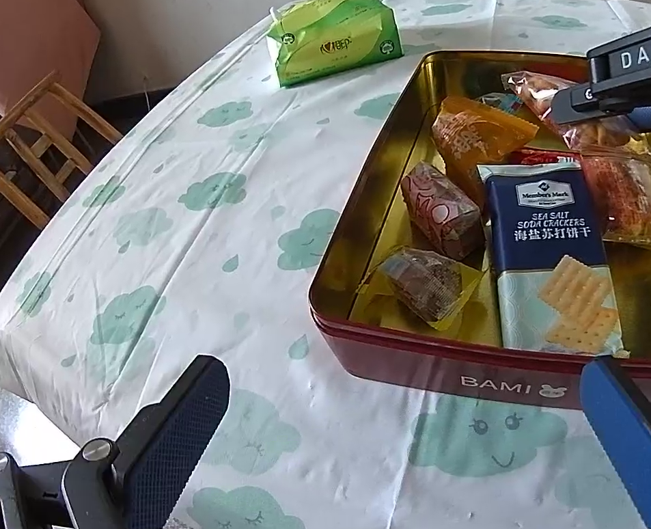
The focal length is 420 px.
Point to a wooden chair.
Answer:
(33, 142)

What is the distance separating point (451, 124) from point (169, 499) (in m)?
0.234

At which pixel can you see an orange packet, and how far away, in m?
[477, 139], 0.232 m

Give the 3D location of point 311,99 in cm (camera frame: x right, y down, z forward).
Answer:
(-1.7, -15.8, 38.5)

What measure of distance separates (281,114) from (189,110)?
0.145 meters

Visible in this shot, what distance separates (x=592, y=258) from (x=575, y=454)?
9.2cm

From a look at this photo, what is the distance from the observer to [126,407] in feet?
0.736

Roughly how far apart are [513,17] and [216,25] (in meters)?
1.463

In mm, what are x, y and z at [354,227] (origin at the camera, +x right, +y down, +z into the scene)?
(14, -18, 205)

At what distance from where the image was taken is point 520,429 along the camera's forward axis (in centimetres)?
15.8

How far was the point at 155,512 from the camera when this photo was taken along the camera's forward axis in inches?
2.87

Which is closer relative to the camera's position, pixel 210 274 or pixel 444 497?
pixel 444 497

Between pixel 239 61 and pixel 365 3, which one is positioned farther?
pixel 239 61

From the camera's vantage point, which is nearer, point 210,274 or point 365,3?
point 210,274

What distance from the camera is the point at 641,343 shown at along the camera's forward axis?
0.515 ft

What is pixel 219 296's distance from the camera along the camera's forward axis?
10.13 inches

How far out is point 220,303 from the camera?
0.254 metres

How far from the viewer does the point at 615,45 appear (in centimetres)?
10.7

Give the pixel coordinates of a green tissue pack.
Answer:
(337, 43)

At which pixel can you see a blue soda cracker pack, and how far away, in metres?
(552,245), 0.178 metres

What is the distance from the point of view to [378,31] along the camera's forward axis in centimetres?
37.3
